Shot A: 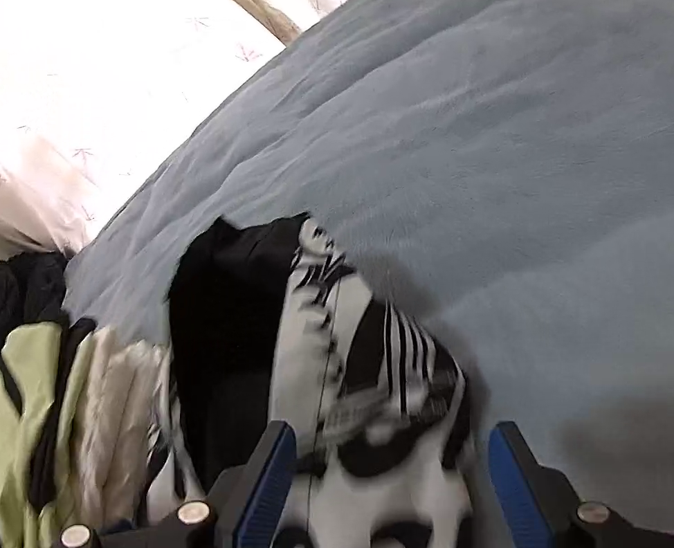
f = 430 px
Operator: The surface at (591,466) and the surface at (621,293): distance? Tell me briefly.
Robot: 3.3 in
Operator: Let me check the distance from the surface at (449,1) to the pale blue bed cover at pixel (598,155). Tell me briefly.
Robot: It's about 13.6 in.
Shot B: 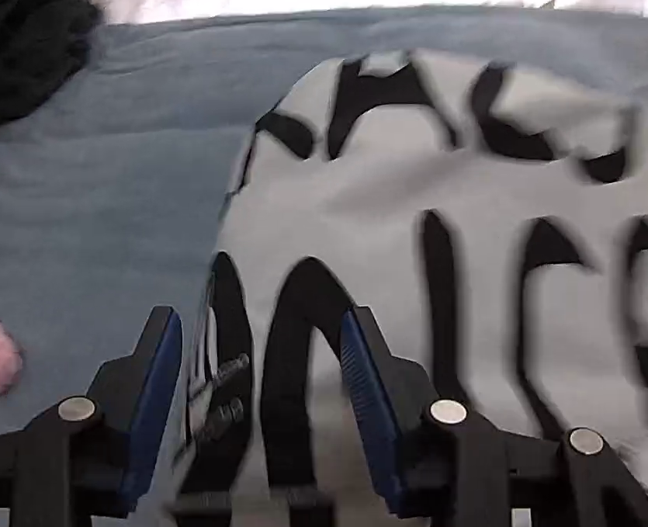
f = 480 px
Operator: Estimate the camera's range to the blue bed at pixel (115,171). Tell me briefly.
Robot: That's 19.4 in.
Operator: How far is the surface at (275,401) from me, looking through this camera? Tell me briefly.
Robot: About 4.4 in from the camera.
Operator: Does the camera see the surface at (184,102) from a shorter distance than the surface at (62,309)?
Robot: no
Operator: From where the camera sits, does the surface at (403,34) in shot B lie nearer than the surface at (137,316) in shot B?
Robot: no
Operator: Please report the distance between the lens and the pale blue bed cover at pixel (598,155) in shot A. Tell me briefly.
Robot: Roughly 8.2 in from the viewpoint.
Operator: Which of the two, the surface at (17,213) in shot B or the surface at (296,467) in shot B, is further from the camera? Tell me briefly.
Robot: The surface at (17,213) in shot B is further.
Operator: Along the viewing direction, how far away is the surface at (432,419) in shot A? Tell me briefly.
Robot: Estimated at 6.9 in.
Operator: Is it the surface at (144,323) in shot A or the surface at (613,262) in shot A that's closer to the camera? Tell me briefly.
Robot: The surface at (613,262) in shot A, I think.
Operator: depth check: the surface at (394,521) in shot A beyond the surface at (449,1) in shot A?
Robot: no
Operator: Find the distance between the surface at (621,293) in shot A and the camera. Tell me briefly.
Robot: 6.5 in.
